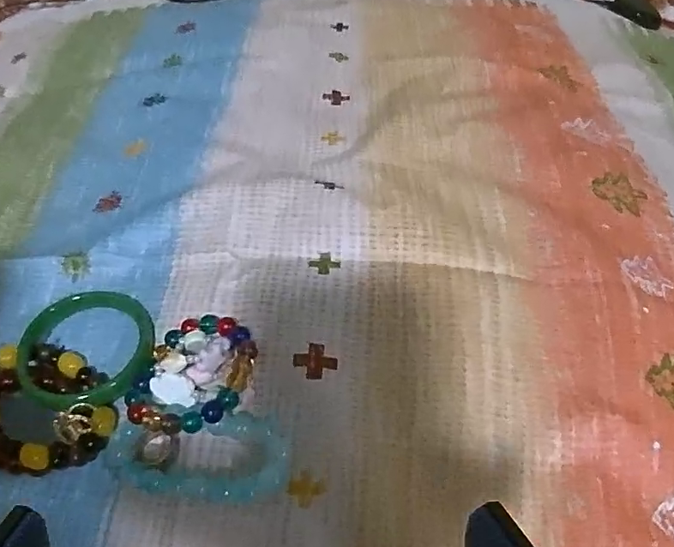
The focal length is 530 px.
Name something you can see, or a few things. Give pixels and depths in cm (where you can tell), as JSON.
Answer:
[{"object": "pale bracelet", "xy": [216, 476]}, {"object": "bed cloth", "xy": [525, 171], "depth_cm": 32.3}, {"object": "plain green bangle", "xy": [87, 360]}, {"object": "dark-red-and-yellow beaded bracelet", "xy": [36, 433]}]

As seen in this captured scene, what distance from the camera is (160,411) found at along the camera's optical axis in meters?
0.227

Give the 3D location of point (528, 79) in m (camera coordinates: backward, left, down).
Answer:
(-0.401, -0.161, -0.166)

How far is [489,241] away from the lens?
0.284 meters

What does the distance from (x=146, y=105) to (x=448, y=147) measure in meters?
0.231

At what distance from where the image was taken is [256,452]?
21.4cm

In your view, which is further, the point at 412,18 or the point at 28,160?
the point at 412,18

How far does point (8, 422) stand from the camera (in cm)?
22.3

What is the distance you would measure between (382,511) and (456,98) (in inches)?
11.71

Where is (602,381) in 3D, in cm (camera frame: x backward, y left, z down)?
(-23.4, -13.3, 4.7)

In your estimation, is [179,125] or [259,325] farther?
[179,125]

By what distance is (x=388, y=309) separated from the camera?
0.847 ft

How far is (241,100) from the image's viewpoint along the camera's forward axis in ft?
1.247

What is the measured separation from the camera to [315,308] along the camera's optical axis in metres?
0.259

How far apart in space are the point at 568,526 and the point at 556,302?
0.376 feet

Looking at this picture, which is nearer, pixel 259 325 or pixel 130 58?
pixel 259 325

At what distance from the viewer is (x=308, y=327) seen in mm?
252

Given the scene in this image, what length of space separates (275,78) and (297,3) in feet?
0.519
